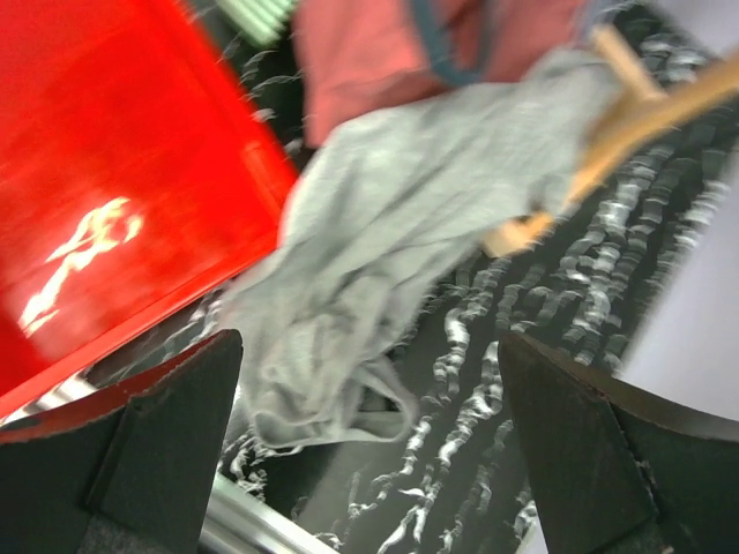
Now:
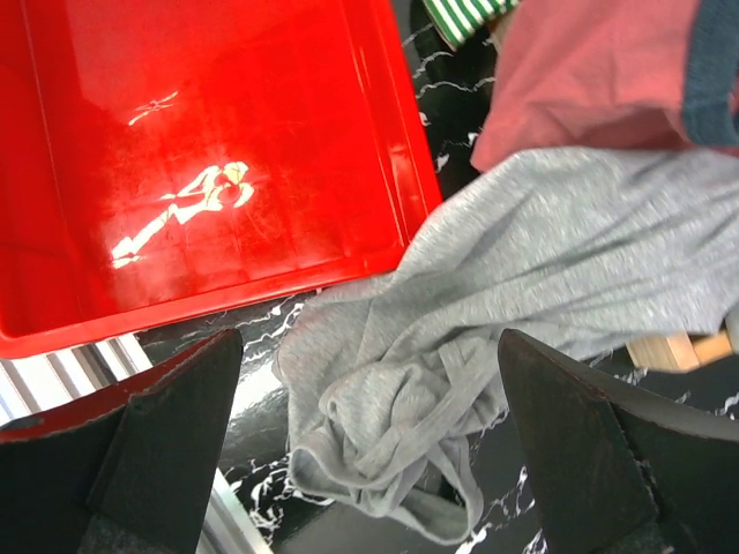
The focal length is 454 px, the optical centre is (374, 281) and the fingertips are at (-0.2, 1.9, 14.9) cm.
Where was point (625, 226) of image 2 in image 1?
[435, 156]
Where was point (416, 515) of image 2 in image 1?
[369, 431]
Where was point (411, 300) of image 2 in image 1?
[306, 266]
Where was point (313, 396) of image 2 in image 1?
[255, 370]
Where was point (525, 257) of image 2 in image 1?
[376, 202]
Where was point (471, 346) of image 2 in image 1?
[363, 284]
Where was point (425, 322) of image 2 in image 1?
[323, 279]
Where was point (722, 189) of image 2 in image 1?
[490, 109]
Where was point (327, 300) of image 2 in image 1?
[238, 290]
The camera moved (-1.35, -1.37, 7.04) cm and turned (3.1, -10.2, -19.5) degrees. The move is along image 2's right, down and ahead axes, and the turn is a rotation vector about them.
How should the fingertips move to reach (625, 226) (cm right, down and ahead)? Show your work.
Match in image 1: (435, 156)
Lens distortion: small
With the camera's turn undone = (435, 156) rotated by (-3.1, 10.2, 19.5) degrees = (554, 219)
Parallax in x = 554 - 625 = -71 px
Pixels from centre = 554 - 374 = 180 px
Depth = (focal length × move right - pixels from centre × move ahead) / parallax = (454 × (-1.35) - 180 × 7.04) / (-71) = (-612.9 - 1267.2) / (-71) = -1880.1 / (-71) = 26.5 cm
Right of the camera ≈ 14.8 cm
Down from the camera ≈ -3.3 cm
From the fingertips = (right, down, depth) - fingertips = (14.8, -3.3, 26.5) - (-0.2, 1.9, 14.9) = (15.0, -5.2, 11.6) cm
Between the fingers? no
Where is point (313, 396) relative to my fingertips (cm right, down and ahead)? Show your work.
Match in image 1: (255, 370)
Lens distortion: small
With the camera's turn undone = (255, 370) rotated by (-3.1, 10.2, 19.5) degrees = (310, 361)
Parallax in y = 361 - 396 = -35 px
Pixels from centre = 361 - 281 = 80 px
Depth = (focal length × move down - pixels from centre × move ahead) / parallax = (454 × (-1.37) - 80 × 7.04) / (-35) = (-621.98 - 563.2) / (-35) = -1185.18 / (-35) = 33.9 cm
Right of the camera = (x - centre x) × depth / focal length = (313 - 374) × 33.9 / 454 = -4.6 cm
Down from the camera = (y - centre y) × depth / focal length = (396 - 281) × 33.9 / 454 = 8.6 cm
From the fingertips = (right, down, depth) - fingertips = (-4.6, 8.6, 33.9) - (-0.2, 1.9, 14.9) = (-4.4, 6.7, 19.0) cm
Between the fingers? no
